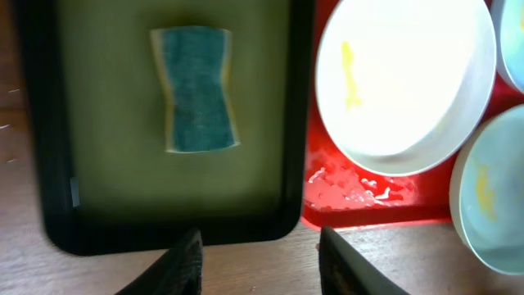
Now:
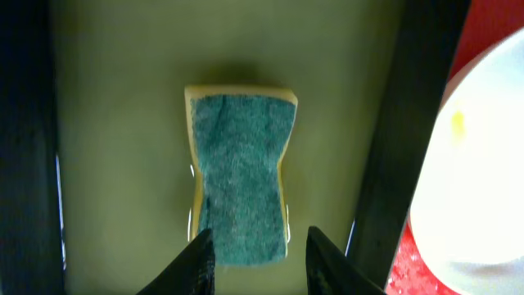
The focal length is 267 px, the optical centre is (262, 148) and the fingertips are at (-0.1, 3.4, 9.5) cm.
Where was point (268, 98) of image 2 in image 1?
[208, 28]
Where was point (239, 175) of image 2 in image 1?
[195, 82]
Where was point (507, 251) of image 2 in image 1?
[399, 145]
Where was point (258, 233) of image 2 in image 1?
[212, 125]
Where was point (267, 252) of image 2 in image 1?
[221, 140]
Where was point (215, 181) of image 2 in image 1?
[179, 88]
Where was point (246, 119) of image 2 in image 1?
[195, 41]
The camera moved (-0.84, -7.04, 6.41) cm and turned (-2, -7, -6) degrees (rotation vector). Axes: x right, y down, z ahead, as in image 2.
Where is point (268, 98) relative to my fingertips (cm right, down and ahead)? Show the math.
Match in image 1: (208, 28)
Lens distortion: small
With the camera's turn undone = (208, 28) rotated by (2, 7, 6) degrees = (254, 15)
Shift in y = 15 - 98 = -83 px
Pixels from centre = 15 - 148 = -133 px
Depth = (focal length * move down - pixels from centre * move ahead) / shift = (267 * (-7.04) - (-133) * 6.41) / (-83) = (-1879.68 - (-852.53)) / (-83) = -1027.15 / (-83) = 12.4 cm
Right of the camera = (x - centre x) * depth / focal length = (268 - 262) * 12.4 / 267 = 0.3 cm
Down from the camera = (y - centre y) * depth / focal length = (98 - 148) * 12.4 / 267 = -2.3 cm
Offset = (right, down, depth) - fingertips = (0.3, -2.3, 12.4) - (-0.1, 3.4, 9.5) = (0.4, -5.7, 2.9) cm
Between the fingers? no
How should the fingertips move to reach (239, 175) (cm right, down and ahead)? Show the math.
Match in image 1: (195, 82)
Lens distortion: small
With the camera's turn undone = (195, 82) rotated by (2, 7, 6) degrees = (236, 69)
Shift in y = 69 - 175 = -106 px
Pixels from centre = 69 - 148 = -79 px
Depth = (focal length * move down - pixels from centre * move ahead) / shift = (267 * (-7.04) - (-79) * 6.41) / (-106) = (-1879.68 - (-506.39)) / (-106) = -1373.29 / (-106) = 13.0 cm
Right of the camera = (x - centre x) * depth / focal length = (239 - 262) * 13.0 / 267 = -1.1 cm
Down from the camera = (y - centre y) * depth / focal length = (175 - 148) * 13.0 / 267 = 1.3 cm
Offset = (right, down, depth) - fingertips = (-1.1, 1.3, 13.0) - (-0.1, 3.4, 9.5) = (-1.0, -2.1, 3.5) cm
Between the fingers? no
